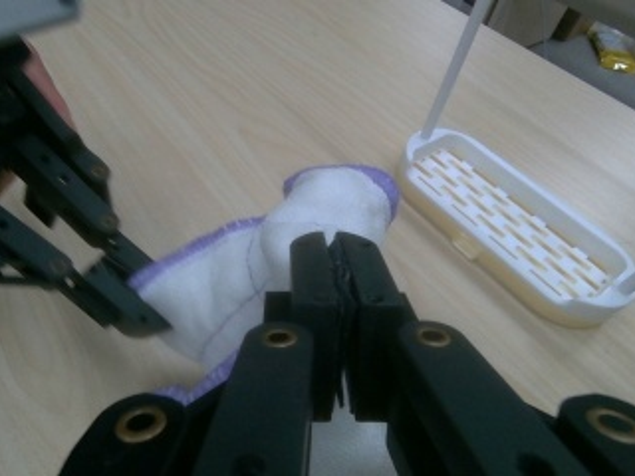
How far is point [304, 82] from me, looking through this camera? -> 38.3 cm
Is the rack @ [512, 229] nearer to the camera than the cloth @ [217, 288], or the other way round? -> The cloth
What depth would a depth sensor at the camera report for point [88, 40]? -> 37.1 cm
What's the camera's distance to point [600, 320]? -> 25.8 cm
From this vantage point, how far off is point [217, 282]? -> 15.6 cm
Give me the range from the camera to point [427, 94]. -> 40.3 cm
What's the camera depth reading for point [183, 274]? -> 15.9 cm
